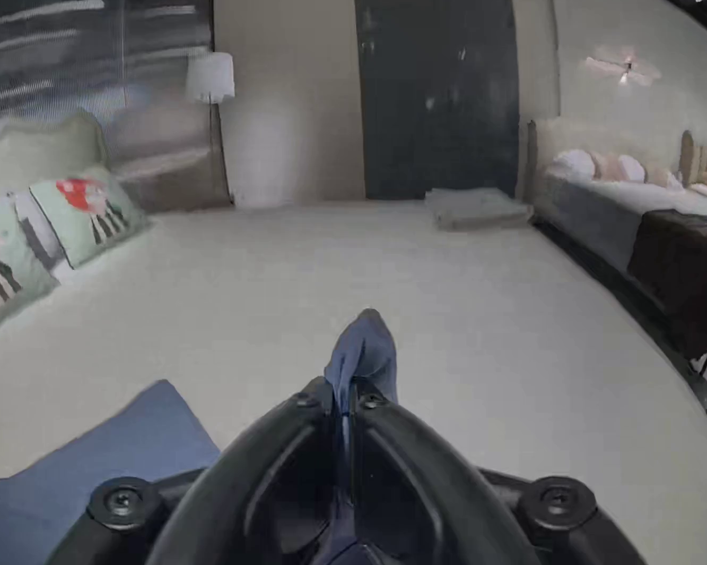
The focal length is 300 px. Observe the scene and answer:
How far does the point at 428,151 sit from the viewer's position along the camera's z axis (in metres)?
2.430

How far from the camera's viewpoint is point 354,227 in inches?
35.27

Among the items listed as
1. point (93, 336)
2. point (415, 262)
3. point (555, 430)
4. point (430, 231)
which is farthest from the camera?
point (430, 231)

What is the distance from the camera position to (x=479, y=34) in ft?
6.055

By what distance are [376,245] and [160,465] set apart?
2.133ft

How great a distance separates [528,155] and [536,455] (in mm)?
2811

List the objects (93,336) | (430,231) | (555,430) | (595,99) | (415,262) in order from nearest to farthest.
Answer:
(555,430) → (93,336) → (415,262) → (430,231) → (595,99)

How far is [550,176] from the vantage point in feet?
6.669

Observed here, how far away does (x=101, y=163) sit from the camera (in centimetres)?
116.5

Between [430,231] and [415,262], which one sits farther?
[430,231]

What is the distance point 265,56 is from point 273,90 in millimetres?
350

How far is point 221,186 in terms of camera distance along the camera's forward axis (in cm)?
254.4

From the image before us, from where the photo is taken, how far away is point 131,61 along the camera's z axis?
1.232 metres

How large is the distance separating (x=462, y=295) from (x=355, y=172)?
2.298 m

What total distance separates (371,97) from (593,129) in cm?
210.0

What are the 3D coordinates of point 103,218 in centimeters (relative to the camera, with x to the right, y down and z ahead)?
(-94.3, -21.5, 86.1)

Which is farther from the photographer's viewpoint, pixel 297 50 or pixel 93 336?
pixel 297 50

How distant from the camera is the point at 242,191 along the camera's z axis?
108.00 inches

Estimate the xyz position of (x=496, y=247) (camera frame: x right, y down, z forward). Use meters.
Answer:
(0.362, -0.083, 0.707)

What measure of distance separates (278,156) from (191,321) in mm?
2439

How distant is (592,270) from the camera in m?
1.576

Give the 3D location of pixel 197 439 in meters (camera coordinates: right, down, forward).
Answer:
(-0.175, 0.183, 0.286)

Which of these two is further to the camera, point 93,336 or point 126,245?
point 126,245
